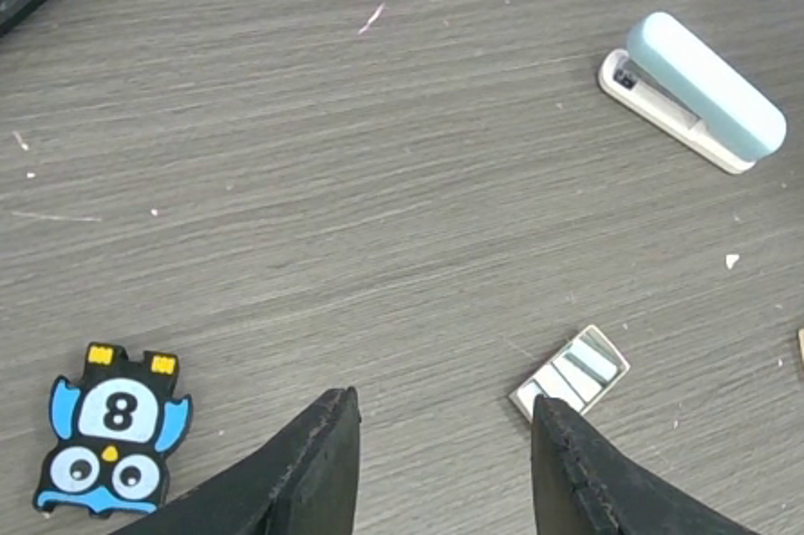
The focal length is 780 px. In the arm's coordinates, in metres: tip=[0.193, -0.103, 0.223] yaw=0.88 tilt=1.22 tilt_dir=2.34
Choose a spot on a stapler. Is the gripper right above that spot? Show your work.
Stapler: pixel (671, 80)
Where the gripper would land: (318, 504)
Gap right in the image ≈ 0.171 m
Gap up in the image ≈ 0.220 m
Image right, in the arm's axes = (cos(yaw), sin(yaw)) = (cos(0.88), sin(0.88)) = (0.637, 0.771)
Image up, in the arm's axes = (-sin(yaw), cos(yaw)) = (-0.771, 0.637)
Move = gap right × image right + gap up × image up = 0.171 × (0.637, 0.771) + 0.220 × (-0.771, 0.637) = (-0.061, 0.272) m
New position = tip + move = (0.193, -0.103) + (-0.061, 0.272) = (0.132, 0.169) m
Distance to move = √((-0.061)² + 0.272²) = 0.279 m
Lined up (within 0.02 m)? 0.279 ≥ 0.02, so no
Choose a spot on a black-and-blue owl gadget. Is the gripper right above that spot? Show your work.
Black-and-blue owl gadget: pixel (118, 411)
Where the gripper would land: (318, 504)
Gap right in the image ≈ -0.085 m
Gap up in the image ≈ 0.034 m
Image right, in the arm's axes = (cos(yaw), sin(yaw)) = (cos(0.88), sin(0.88)) = (0.637, 0.771)
Image up, in the arm's axes = (-sin(yaw), cos(yaw)) = (-0.771, 0.637)
Move = gap right × image right + gap up × image up = -0.085 × (0.637, 0.771) + 0.034 × (-0.771, 0.637) = (-0.080, -0.044) m
New position = tip + move = (0.193, -0.103) + (-0.080, -0.044) = (0.113, -0.147) m
Distance to move = √((-0.080)² + (-0.044)²) = 0.091 m
Lined up (within 0.02 m)? 0.091 ≥ 0.02, so no
